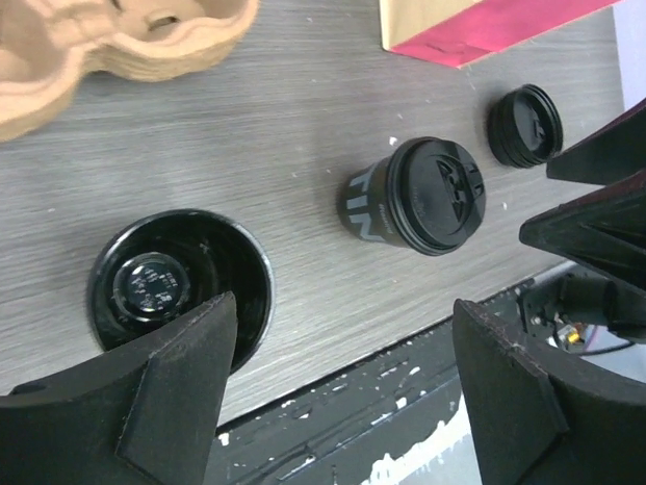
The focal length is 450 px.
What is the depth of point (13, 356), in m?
0.265
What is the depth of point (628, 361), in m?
0.708
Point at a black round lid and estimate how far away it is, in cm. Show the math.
Pixel: (440, 177)
Edge pixels: (418, 145), (465, 240)
Apparent span = √((465 − 418)² + (240 − 145)²) = 106 px
Actual span ≈ 7.8 cm
Depth = focal length × actual span / apparent span = 450 × 7.8 / 106 = 33.1 cm
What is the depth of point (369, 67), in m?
0.421
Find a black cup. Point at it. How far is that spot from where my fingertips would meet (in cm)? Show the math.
Where the fingertips would meet: at (342, 302), depth ≈ 14.9 cm
Black cup: at (413, 201), depth ≈ 31.0 cm
Ahead = object depth − fingertip depth = 31.0 − 14.9 = 16.1 cm
Right of the fingertips ≈ 4.6 cm
Down from the fingertips ≈ -5.0 cm
Distance = √(ahead² + right² + down²) = √(16.1² + 4.6² + (-5.0)²) = 17.5 cm
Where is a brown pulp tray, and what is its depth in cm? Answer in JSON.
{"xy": [5, 50], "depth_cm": 23.0}
